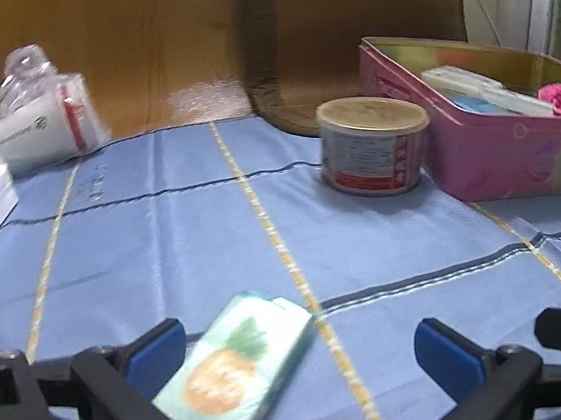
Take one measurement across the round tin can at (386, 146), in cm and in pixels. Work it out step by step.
Real span ≈ 7.4 cm
Edge pixels: (321, 146), (423, 146)
Apparent span = 423 - 321 = 102 px
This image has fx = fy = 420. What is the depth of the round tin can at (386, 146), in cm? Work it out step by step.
Distance from the camera = focal length * real span / apparent span = 420 * 7.4 / 102 = 30.5 cm
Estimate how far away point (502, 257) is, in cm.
24.2
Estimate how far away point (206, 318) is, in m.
0.206
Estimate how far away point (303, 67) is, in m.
0.512
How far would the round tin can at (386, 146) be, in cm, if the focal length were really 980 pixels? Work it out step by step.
Distance from the camera = focal length * real span / apparent span = 980 * 7.4 / 102 = 71.1 cm
